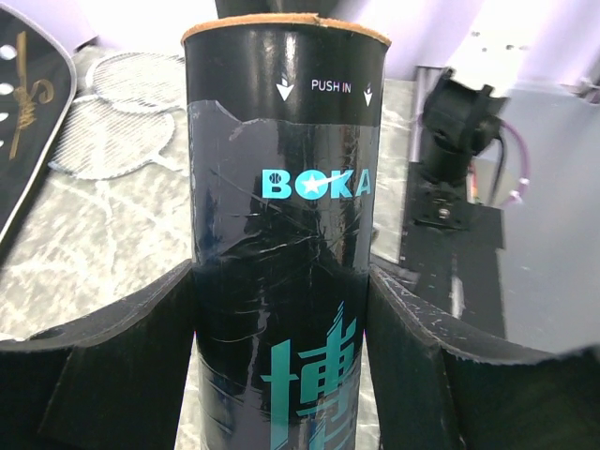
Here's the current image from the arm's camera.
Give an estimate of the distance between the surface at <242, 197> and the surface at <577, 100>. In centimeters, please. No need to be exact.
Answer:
Somewhere around 76 centimeters.
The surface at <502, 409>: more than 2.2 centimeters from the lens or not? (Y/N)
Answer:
Y.
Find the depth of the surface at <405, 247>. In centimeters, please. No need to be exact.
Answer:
Its depth is about 45 centimeters.
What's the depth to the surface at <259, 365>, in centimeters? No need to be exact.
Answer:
I'd estimate 11 centimeters.
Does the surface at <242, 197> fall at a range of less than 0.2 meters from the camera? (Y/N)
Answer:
Y.
